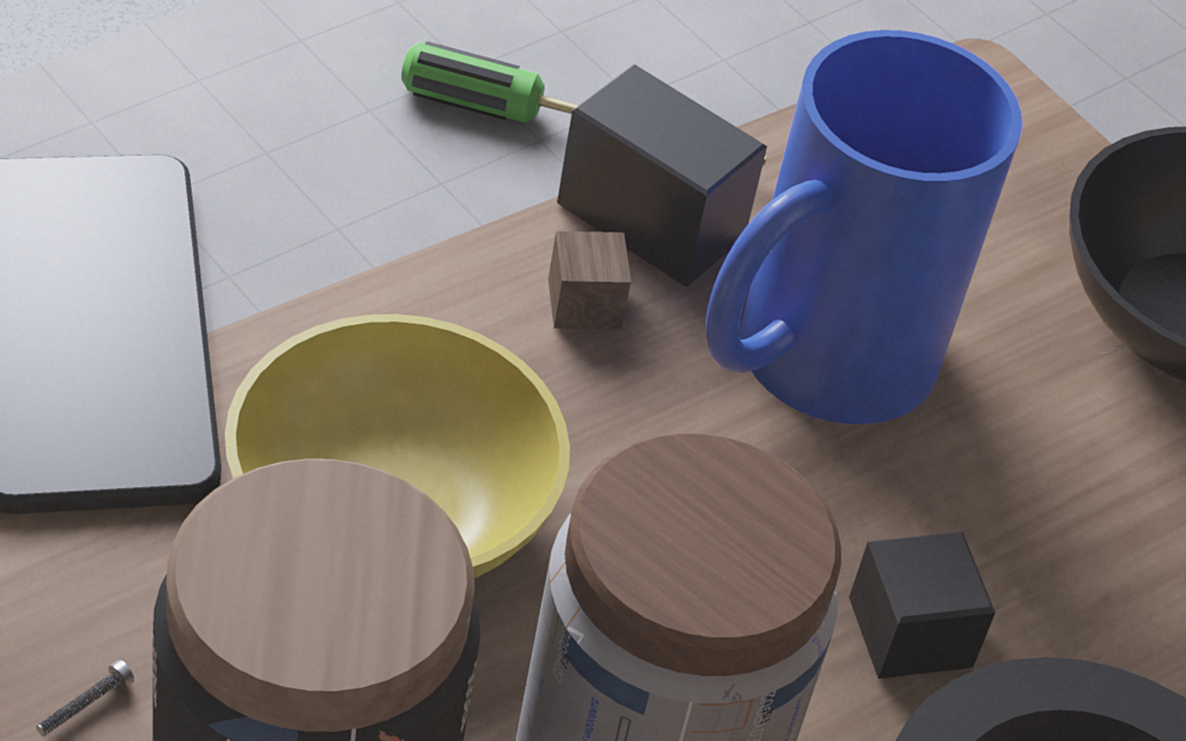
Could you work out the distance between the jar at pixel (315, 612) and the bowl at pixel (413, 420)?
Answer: approx. 7.8 inches
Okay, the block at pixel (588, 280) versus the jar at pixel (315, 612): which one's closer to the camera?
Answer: the jar
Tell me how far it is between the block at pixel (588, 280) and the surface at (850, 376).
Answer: approx. 3.4 inches
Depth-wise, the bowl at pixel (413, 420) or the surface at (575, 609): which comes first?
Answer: the surface at (575, 609)
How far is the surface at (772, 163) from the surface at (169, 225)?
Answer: approx. 8.3 inches
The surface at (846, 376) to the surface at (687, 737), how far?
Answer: approx. 7.6 inches
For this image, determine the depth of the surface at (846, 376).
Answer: approx. 30.6 inches
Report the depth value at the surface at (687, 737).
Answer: approx. 24.2 inches
